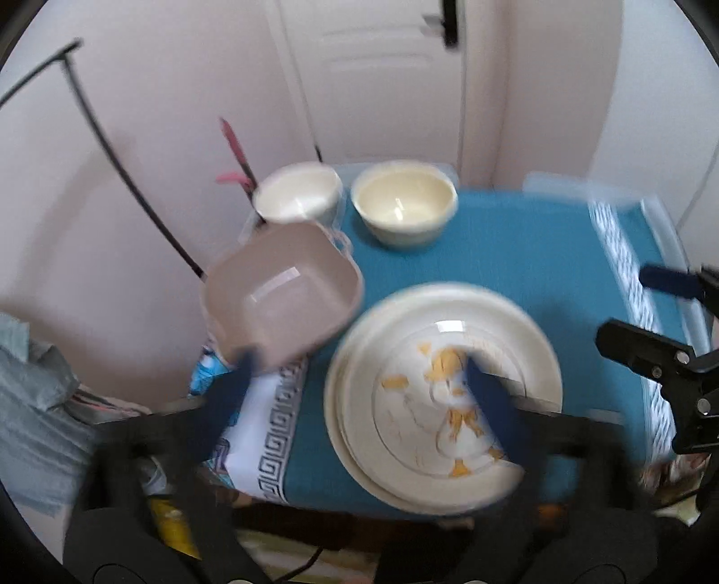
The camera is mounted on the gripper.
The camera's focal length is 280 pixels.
Input: Estimate depth: the blue-clothed bench at (517, 252).
Output: That's 30.7 cm.
Input: Does the surface at (418, 480) or the surface at (478, 66) sit farther from the camera?
Output: The surface at (478, 66) is the more distant one.
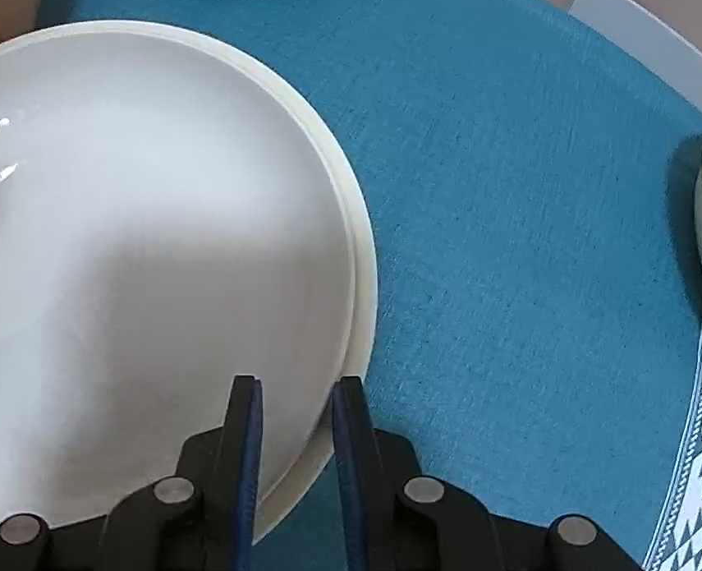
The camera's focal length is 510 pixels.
Input: Estimate depth: the blue tablecloth at (497, 99).
Output: That's 22.1 cm.
Input: Does the surface at (282, 105) or the surface at (413, 143) sit farther from the camera?
Output: The surface at (413, 143) is the more distant one.
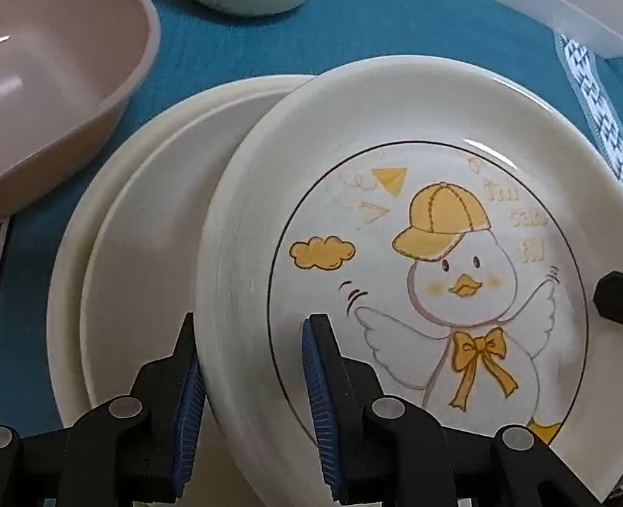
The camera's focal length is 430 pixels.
Input: Estimate depth: the surface at (1, 363).
Output: That's 12.5 cm.
Input: Does the surface at (581, 180) or the surface at (466, 446) sit farther from the camera?
Output: The surface at (581, 180) is the more distant one.
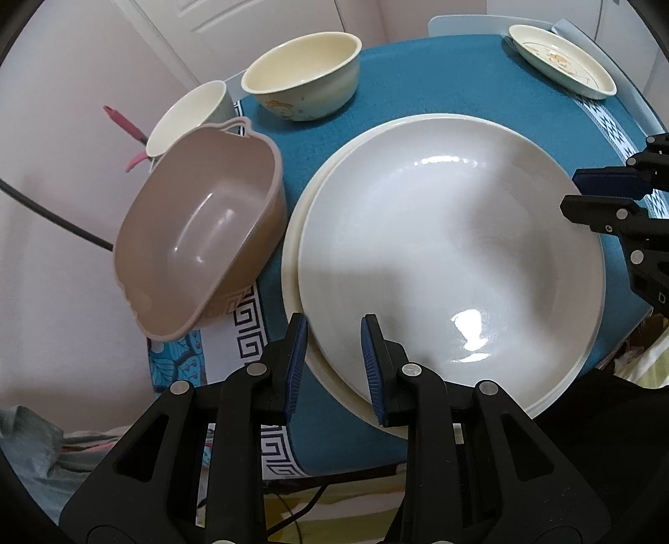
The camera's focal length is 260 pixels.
Input: Estimate depth: the cream bowl at (301, 75).
Output: That's 22.9 cm.
Input: Does the white bowl at (188, 117) or the surface at (302, 429) sit farther from the camera?
Output: The white bowl at (188, 117) is the more distant one.
